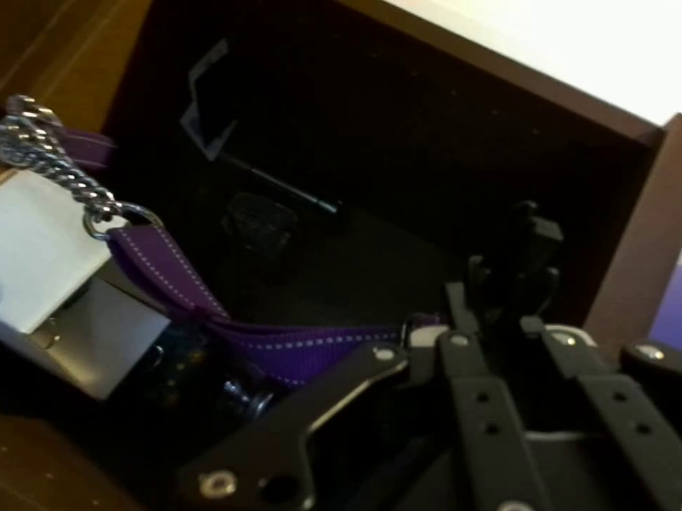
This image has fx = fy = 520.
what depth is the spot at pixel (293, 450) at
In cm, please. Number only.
9
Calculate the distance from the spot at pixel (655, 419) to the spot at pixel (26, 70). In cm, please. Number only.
38
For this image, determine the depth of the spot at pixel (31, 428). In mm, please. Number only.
375
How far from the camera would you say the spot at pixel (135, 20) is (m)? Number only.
0.37
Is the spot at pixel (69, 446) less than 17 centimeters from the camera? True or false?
false
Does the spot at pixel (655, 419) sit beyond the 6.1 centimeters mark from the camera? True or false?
true
